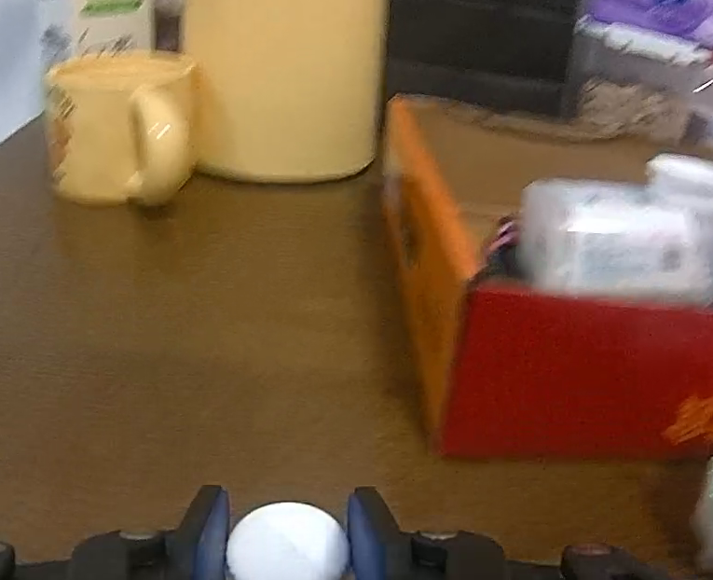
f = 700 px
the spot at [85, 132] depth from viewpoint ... 38.2 cm
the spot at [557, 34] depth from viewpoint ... 54.0 cm
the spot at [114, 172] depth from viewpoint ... 39.4 cm
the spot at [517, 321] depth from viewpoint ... 20.6 cm
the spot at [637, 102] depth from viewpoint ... 54.8 cm
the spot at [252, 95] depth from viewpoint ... 42.5 cm
